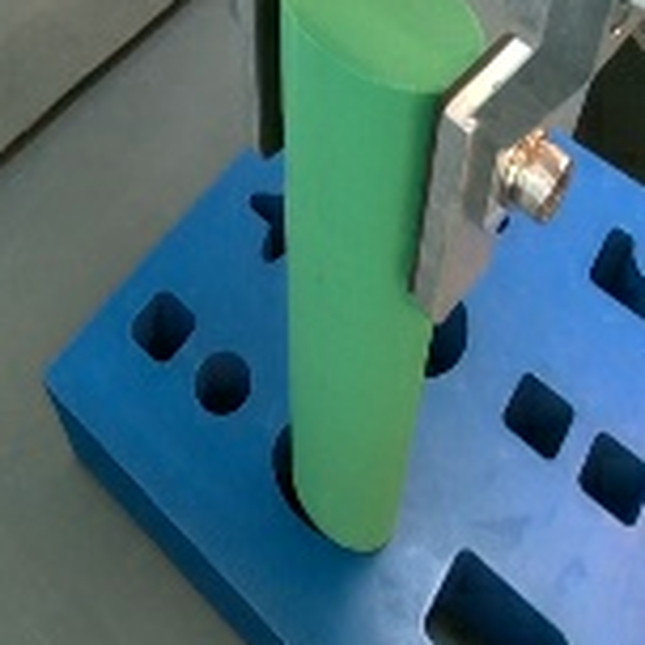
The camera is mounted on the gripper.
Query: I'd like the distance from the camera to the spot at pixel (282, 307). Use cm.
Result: About 27.9 centimeters
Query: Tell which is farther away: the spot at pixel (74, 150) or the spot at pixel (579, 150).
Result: The spot at pixel (74, 150)
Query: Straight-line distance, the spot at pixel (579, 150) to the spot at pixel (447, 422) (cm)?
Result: About 13.9 centimeters
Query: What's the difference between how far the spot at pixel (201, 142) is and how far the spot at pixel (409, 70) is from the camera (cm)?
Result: About 27.2 centimeters
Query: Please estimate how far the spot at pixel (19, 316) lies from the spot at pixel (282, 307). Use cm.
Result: About 14.6 centimeters
